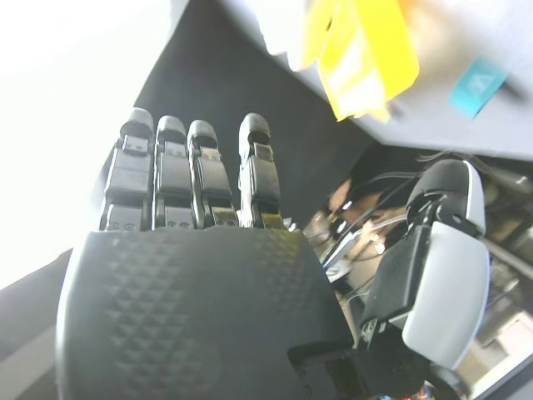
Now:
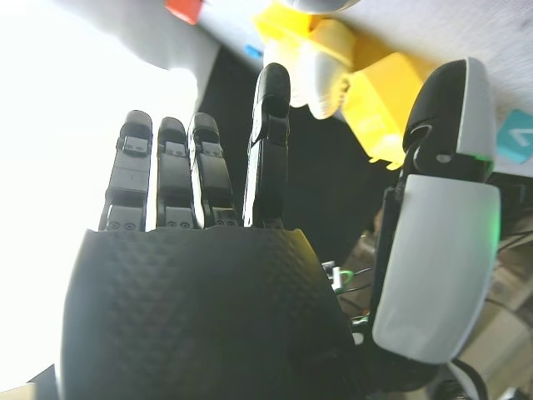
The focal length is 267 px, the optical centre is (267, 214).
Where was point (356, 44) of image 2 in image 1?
out of view
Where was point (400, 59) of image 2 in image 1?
out of view
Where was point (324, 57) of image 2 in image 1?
out of view
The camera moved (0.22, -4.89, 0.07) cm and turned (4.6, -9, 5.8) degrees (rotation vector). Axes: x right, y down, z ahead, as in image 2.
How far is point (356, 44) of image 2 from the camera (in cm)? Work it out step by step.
In image 1: out of view, so can't triangulate
Estimated depth: about 22.2 cm
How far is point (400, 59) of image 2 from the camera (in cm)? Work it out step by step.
In image 1: out of view, so can't triangulate
Estimated depth: about 20.7 cm
